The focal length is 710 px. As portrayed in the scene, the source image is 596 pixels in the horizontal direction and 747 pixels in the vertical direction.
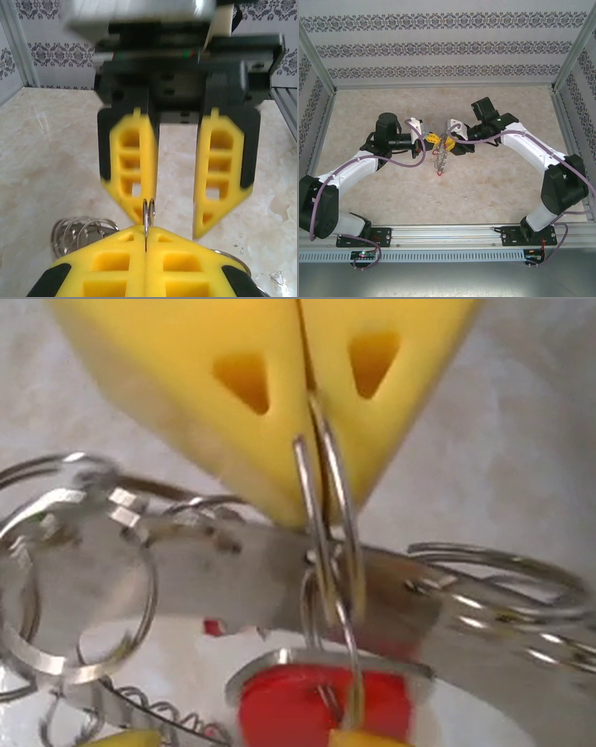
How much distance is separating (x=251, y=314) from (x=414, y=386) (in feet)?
0.055

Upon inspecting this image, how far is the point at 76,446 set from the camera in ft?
1.089

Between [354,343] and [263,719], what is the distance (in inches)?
2.12

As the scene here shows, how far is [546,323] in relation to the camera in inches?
14.56

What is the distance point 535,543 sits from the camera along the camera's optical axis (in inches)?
12.36

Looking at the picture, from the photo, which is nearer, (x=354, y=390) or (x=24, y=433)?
(x=354, y=390)

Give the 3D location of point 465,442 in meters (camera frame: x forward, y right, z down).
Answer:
(0.336, 0.077, -0.038)

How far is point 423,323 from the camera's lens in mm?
66

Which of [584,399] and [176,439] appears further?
[584,399]

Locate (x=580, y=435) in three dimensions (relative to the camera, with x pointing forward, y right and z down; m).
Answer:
(0.339, 0.131, -0.041)

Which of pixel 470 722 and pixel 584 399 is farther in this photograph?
pixel 584 399

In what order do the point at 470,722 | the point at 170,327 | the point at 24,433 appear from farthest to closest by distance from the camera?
the point at 24,433 → the point at 470,722 → the point at 170,327

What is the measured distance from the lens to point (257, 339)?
65 mm

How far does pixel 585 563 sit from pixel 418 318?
270 mm

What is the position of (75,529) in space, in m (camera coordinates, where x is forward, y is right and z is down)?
(0.094, -0.030, 0.001)

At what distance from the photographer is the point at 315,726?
9.7 centimetres

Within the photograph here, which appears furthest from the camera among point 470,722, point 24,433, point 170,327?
point 24,433

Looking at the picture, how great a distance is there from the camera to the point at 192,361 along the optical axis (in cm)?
6.4

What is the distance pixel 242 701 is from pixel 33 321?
0.331 m

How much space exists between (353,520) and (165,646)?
0.769 ft

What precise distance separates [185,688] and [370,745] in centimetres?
20.8

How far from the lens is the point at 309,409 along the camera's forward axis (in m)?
0.066

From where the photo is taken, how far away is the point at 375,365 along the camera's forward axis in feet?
0.226
